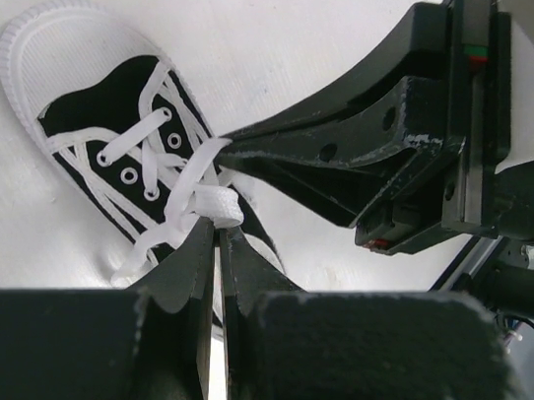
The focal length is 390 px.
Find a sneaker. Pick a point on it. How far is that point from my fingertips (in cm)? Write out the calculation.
Where the fingertips would meet: pixel (217, 223), depth ≈ 14.9 cm
Sneaker: pixel (97, 96), depth ≈ 20.9 cm
Forward = object depth - fingertip depth = 20.9 - 14.9 = 6.0 cm
Right of the fingertips ≈ -6.6 cm
Down from the fingertips ≈ -6.2 cm
Total distance = √(forward² + right² + down²) = √(6.0² + (-6.6)² + (-6.2)²) = 10.9 cm
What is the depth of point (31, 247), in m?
0.23
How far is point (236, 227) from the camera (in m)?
0.13
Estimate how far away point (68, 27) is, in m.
0.20
